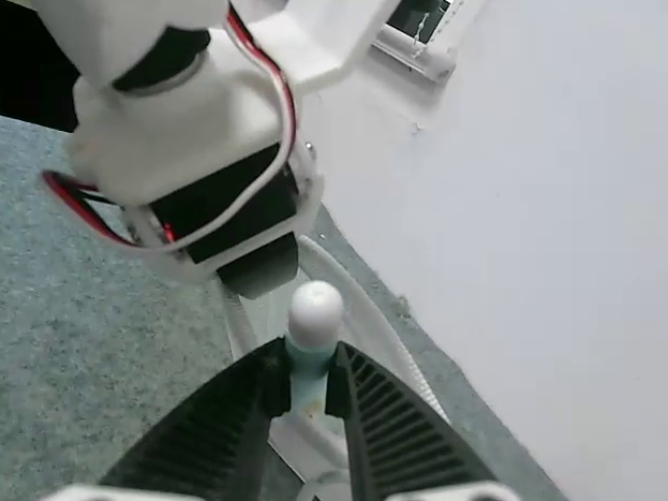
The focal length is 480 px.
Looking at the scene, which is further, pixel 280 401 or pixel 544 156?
pixel 544 156

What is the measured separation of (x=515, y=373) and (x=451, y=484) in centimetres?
44.9

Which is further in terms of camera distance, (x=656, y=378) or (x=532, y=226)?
(x=532, y=226)

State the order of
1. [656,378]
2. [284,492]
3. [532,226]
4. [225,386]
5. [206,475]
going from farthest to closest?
[532,226] > [656,378] > [284,492] > [225,386] > [206,475]

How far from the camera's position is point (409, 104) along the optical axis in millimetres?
642

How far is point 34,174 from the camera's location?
404 mm

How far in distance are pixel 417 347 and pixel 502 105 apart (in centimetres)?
28.5

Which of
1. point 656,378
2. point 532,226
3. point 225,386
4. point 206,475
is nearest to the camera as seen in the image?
point 206,475

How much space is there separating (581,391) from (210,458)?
447 millimetres

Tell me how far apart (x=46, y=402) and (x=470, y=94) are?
51.8 cm

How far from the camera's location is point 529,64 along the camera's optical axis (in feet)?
1.724

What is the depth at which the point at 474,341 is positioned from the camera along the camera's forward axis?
1.723 feet

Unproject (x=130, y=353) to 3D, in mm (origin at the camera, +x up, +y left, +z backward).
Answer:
(-65, 129, -309)

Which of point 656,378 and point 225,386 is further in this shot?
point 656,378

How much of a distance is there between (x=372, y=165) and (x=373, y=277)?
163mm

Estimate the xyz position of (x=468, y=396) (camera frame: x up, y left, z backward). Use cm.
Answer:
(-14.5, -13.3, -47.9)

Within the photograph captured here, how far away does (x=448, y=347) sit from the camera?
54.4 cm

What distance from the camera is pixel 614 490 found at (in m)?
0.411

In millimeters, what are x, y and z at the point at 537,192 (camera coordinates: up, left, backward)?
(60, -211, -500)

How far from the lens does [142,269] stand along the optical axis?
1.222ft

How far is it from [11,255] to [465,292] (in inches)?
16.76

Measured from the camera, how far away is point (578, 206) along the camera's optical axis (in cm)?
46.9

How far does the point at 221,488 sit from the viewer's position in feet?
0.257
